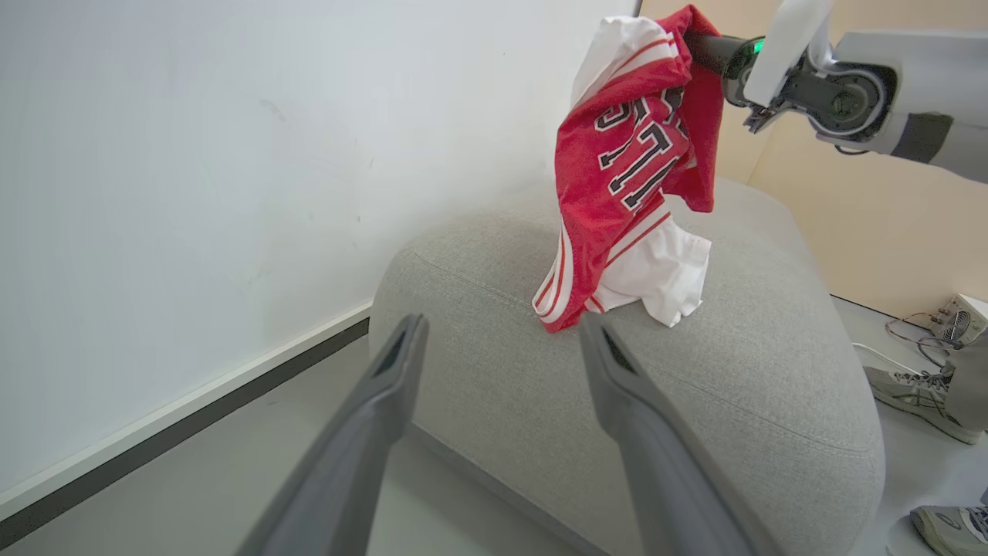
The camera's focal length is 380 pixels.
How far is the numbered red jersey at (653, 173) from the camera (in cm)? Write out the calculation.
Real size ≈ 13.9 cm
Opposite edges: (554, 158), (713, 183)
Size in pixels = √((713 − 554)² + (183 − 158)²) = 161 px
Depth = focal length × real size ÷ size in pixels = 380 × 13.9 ÷ 161 = 32.8 cm
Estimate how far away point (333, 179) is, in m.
0.584
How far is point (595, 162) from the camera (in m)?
0.312
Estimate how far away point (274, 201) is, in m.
0.513
